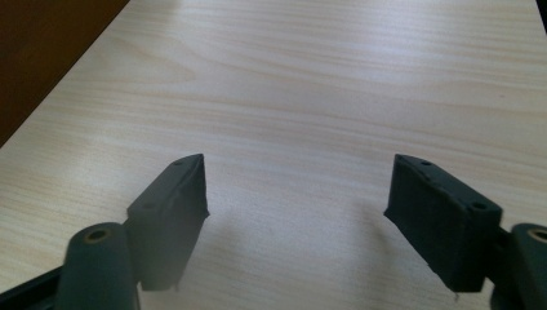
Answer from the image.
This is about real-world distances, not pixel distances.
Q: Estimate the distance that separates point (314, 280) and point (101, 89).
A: Straight line: 15.0 cm.
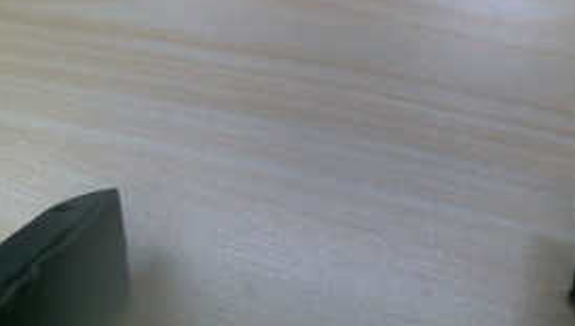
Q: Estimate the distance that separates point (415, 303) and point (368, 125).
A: Straight line: 4.5 cm.
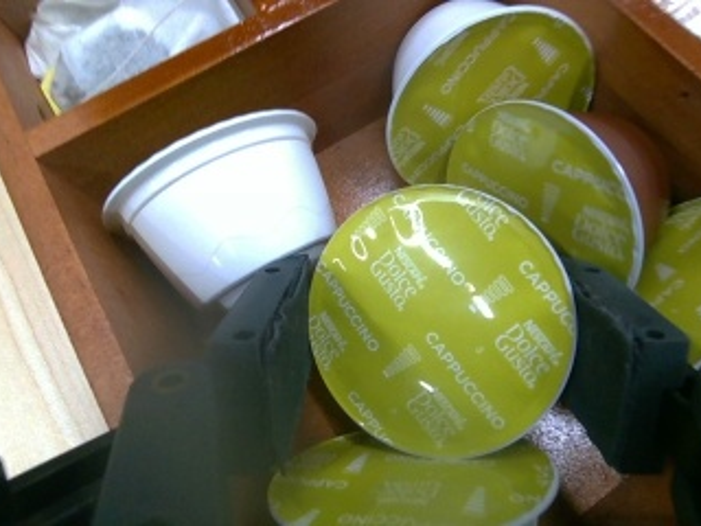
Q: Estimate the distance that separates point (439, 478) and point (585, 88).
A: Straight line: 9.7 cm.
